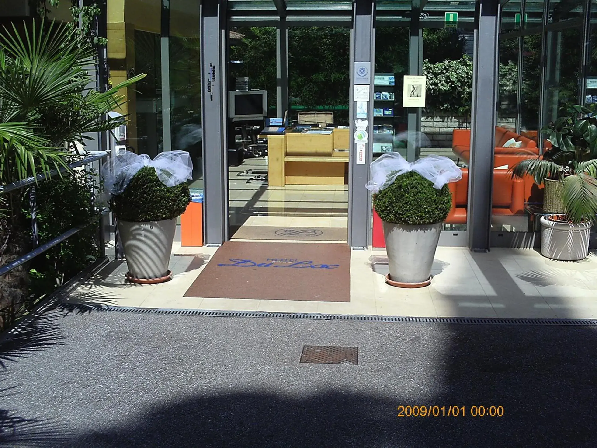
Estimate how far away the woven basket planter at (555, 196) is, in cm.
775.4
